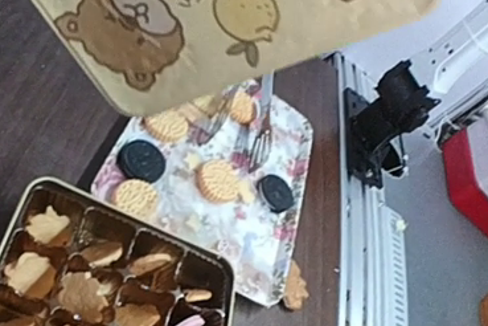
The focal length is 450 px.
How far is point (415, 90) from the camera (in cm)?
56.2
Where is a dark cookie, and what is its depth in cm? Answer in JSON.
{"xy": [142, 162], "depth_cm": 42.5}
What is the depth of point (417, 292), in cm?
56.6
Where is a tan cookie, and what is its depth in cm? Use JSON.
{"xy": [216, 176], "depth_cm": 45.8}
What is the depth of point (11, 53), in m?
0.42
